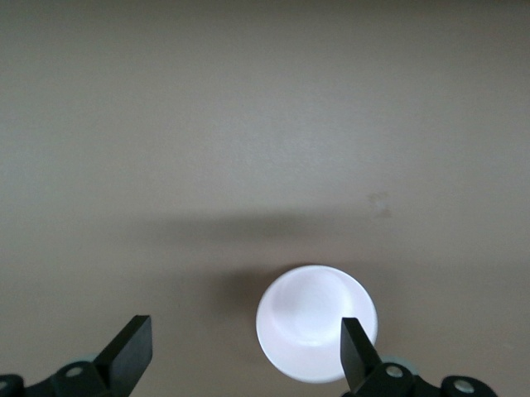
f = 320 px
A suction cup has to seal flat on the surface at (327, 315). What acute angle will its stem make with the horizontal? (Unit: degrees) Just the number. 88
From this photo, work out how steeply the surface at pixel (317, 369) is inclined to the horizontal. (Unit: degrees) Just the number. 56
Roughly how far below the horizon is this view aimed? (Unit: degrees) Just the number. 87
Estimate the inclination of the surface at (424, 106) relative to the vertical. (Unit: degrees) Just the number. 90
